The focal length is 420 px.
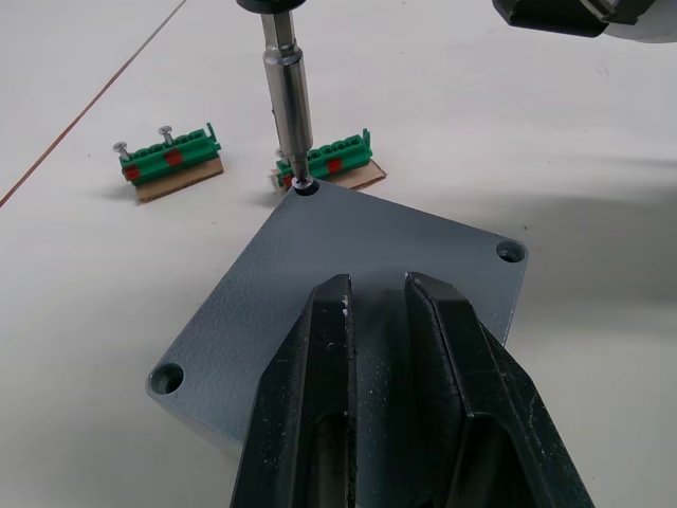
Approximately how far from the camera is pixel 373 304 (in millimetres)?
102

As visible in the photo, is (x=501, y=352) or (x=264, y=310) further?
(x=264, y=310)

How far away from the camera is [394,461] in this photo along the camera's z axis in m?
0.078

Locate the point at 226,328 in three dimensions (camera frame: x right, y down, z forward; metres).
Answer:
(-0.028, 0.018, 0.103)

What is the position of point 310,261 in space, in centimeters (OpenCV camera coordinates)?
(-0.8, 0.2, 11.5)

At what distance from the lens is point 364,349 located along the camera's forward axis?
9.4 centimetres

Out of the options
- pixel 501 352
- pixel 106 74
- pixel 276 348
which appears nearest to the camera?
pixel 501 352

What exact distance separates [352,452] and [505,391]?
0.025 meters

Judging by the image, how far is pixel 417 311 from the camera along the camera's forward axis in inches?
3.51

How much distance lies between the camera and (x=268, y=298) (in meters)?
0.108

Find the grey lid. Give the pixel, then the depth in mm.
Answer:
(316, 265), 114 mm

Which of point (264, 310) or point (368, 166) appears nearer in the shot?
point (264, 310)

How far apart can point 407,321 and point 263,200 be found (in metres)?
0.129

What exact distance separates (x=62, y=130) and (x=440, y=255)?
0.252m

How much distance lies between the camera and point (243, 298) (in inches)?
4.27

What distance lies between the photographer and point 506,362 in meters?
0.069

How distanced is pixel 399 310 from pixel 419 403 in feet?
0.084

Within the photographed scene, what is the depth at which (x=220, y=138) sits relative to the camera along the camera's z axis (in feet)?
0.790
